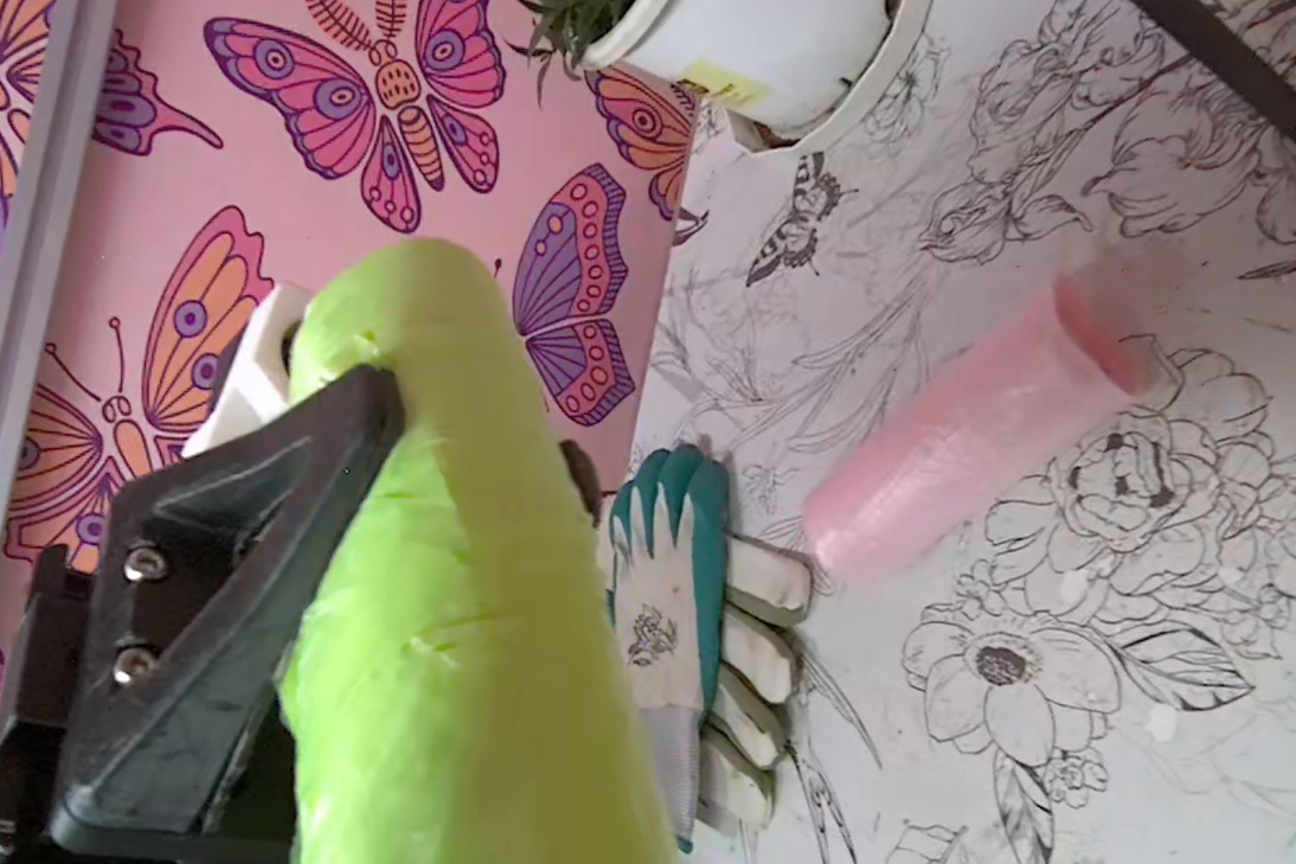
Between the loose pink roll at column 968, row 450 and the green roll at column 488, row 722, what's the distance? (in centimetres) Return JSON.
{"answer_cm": 30.1}

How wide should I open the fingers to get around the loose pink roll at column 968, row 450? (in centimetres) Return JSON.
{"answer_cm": 5.0}

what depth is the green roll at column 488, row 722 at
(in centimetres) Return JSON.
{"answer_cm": 12.1}

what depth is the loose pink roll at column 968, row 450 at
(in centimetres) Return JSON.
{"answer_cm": 36.9}

